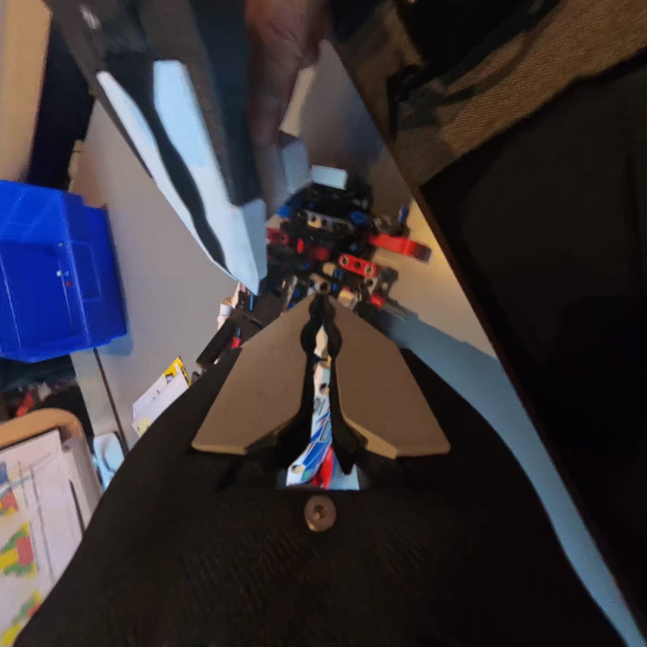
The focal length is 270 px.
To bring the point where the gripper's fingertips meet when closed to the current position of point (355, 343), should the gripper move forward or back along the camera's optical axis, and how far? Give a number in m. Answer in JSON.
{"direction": "back", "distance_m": 0.054}

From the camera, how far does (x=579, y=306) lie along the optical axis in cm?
18.7

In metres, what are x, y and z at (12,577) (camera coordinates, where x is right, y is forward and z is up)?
(-0.411, 0.358, -0.335)

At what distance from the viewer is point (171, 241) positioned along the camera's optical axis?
0.303 meters

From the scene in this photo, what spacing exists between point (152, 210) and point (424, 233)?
0.315 metres

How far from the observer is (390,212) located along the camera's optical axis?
162 millimetres

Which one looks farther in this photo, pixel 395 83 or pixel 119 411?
pixel 395 83

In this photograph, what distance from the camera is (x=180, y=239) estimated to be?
11.51 inches

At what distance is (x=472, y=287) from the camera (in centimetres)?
23.2

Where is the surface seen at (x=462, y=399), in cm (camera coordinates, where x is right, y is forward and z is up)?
(4.0, 7.7, -2.2)

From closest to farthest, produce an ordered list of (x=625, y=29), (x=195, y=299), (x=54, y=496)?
1. (x=195, y=299)
2. (x=54, y=496)
3. (x=625, y=29)

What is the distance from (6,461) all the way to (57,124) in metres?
0.496

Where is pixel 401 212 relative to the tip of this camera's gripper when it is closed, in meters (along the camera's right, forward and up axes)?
(0.046, 0.005, 0.050)

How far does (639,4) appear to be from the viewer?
1.668ft

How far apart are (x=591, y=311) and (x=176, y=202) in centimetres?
26.4

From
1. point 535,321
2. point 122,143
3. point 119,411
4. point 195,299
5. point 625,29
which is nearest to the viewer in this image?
point 535,321

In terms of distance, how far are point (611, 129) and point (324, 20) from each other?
19.6 centimetres

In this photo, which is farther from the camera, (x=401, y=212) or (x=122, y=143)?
(x=122, y=143)

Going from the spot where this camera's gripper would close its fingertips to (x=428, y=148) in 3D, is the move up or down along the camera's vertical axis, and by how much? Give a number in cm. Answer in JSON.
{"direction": "up", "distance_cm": 46.6}

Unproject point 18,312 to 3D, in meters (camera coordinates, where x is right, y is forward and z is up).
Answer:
(-0.553, 0.492, 0.020)

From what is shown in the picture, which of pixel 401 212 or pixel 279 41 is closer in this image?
pixel 279 41

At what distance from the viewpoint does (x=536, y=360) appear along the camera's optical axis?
0.206 m

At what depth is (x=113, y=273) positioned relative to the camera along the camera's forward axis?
394 millimetres

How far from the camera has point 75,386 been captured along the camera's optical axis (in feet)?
6.794

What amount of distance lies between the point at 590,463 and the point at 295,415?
23.7 centimetres

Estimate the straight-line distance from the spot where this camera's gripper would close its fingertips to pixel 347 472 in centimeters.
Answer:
12.4

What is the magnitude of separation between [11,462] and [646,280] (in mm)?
727
